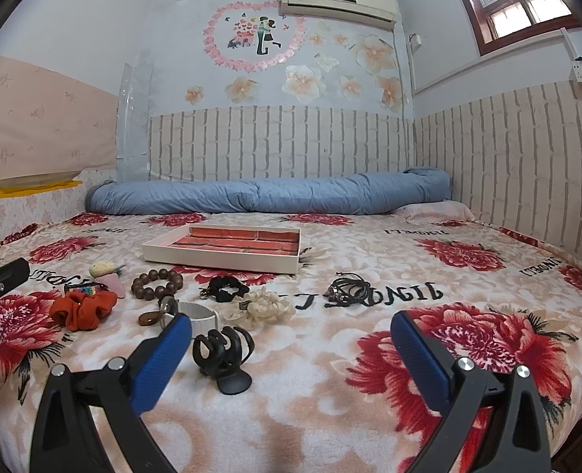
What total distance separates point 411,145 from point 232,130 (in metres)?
1.223

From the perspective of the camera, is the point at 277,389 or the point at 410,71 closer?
the point at 277,389

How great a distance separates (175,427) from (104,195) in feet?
4.458

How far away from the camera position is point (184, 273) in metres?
0.413

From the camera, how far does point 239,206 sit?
1075 millimetres

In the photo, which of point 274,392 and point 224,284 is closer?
point 274,392

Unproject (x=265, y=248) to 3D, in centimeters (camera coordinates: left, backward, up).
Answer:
(6.1, -57.7, -2.9)

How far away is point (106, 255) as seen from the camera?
18.23 inches

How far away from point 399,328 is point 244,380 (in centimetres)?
13.5

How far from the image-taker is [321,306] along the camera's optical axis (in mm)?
317

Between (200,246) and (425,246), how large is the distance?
60.9 centimetres

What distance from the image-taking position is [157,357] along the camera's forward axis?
72 mm

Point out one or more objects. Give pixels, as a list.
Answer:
- black cord bracelet (346, 289)

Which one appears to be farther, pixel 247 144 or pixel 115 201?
pixel 247 144

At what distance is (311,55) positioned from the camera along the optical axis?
4.238 feet

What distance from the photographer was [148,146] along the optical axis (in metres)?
1.364

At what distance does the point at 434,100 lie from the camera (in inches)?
44.97

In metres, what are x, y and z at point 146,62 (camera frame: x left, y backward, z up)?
(1.053, -1.186, 1.286)
